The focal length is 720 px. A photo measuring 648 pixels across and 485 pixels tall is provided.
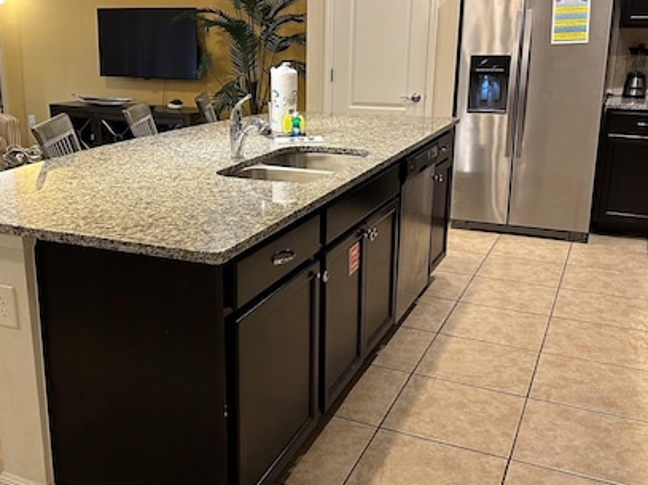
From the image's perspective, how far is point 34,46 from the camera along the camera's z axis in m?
7.13

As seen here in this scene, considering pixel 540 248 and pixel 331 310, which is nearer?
pixel 331 310

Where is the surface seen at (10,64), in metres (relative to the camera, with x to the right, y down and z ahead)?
(-3.29, -1.87, 7.26)

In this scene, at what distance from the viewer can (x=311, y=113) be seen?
14.4 ft

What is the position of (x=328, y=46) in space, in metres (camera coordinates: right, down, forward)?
(0.03, -1.43, 5.20)

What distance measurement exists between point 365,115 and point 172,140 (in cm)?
143

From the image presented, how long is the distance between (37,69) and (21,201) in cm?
577

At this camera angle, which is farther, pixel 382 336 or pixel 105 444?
pixel 382 336

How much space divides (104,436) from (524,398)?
5.53ft

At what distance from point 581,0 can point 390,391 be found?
2939mm

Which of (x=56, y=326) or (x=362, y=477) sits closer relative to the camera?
(x=56, y=326)

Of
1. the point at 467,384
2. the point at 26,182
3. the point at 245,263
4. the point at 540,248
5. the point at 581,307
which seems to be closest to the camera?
the point at 245,263

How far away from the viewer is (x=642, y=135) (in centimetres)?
481

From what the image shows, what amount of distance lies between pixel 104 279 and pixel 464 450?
142cm

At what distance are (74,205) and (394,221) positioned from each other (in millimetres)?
1458

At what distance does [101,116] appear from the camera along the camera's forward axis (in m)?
6.42

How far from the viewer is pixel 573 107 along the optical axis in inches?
187

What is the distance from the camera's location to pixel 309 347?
2321mm

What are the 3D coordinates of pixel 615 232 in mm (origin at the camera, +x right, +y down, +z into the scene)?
(2025, -71, 5181)

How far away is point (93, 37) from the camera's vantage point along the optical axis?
687cm

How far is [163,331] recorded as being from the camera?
71.4 inches

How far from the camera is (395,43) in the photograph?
16.5 ft

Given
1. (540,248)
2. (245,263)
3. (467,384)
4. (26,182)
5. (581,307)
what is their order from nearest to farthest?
1. (245,263)
2. (26,182)
3. (467,384)
4. (581,307)
5. (540,248)
